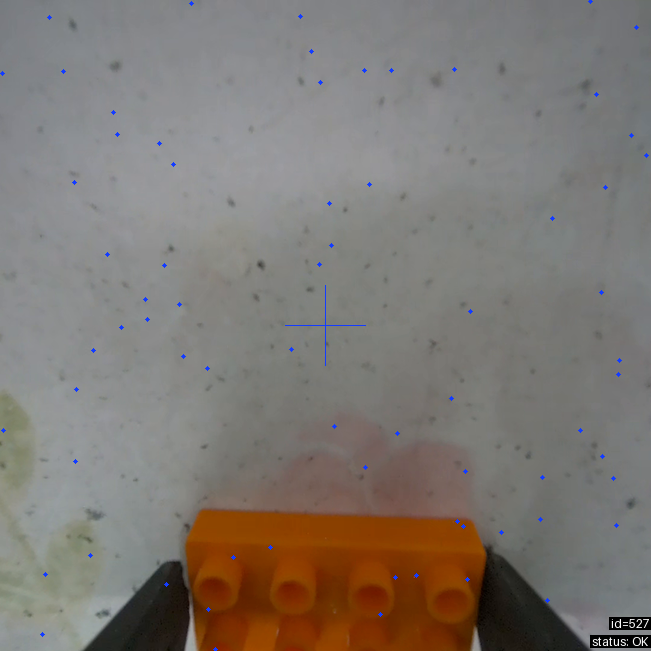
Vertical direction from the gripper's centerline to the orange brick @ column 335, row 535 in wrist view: Up.
